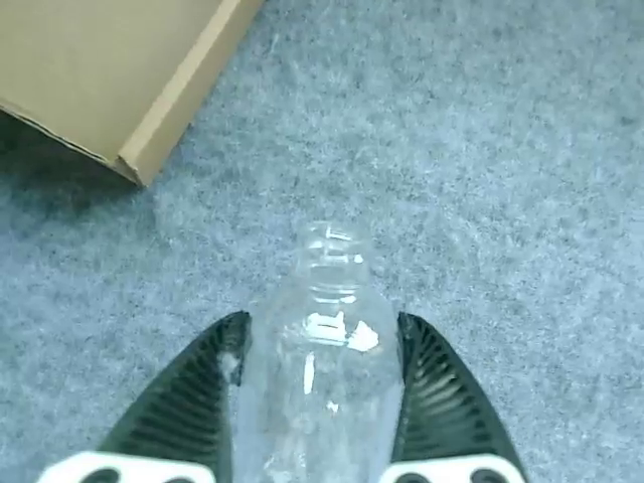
From where this photo was taken, how far away is the spot at pixel [82, 399] in millimeters?
177 mm.
From where this photo was taken, how far away is the cardboard box at [162, 110] in millimeters?
152 mm.
From where this photo was taken, how far away is the spot at pixel [281, 51] in millimeters?
208 mm.
From where this photo was taken, how far away is the spot at pixel [227, 245] in millimeters?
194 mm.
From where this photo was taken, how far away is the spot at pixel [504, 175] in millimeters?
228 mm.
